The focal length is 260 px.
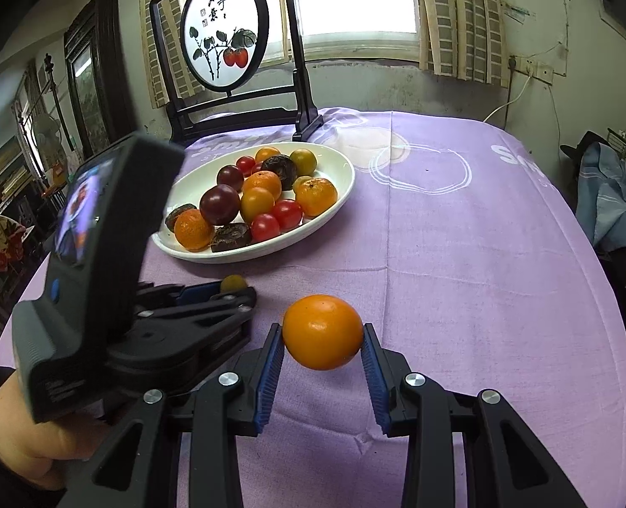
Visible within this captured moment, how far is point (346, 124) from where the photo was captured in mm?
477

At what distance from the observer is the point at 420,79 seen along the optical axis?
796 mm

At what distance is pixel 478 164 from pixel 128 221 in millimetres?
413

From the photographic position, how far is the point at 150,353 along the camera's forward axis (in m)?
0.07

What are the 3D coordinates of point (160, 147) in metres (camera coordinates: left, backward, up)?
(0.059, -0.081, 0.042)

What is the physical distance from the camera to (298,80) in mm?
401

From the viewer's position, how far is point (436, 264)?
0.21 meters

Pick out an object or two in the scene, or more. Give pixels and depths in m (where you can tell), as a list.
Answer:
- orange fruit [322,331]: 0.103 m
- purple cloth [469,252]: 0.209 m
- round painted screen [225,34]
- plate [343,189]

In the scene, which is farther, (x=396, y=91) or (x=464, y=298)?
(x=396, y=91)

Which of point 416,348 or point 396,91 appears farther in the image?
point 396,91

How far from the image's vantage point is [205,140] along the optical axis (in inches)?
22.72

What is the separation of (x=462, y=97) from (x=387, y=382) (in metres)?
1.13

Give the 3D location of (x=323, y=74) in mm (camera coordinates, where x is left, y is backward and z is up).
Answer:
(-36, -903, 759)

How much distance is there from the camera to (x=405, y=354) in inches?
6.21

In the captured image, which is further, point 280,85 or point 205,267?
point 280,85

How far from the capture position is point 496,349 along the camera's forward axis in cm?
14.0

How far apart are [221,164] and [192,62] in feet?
1.20

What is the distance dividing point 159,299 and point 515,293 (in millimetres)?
282
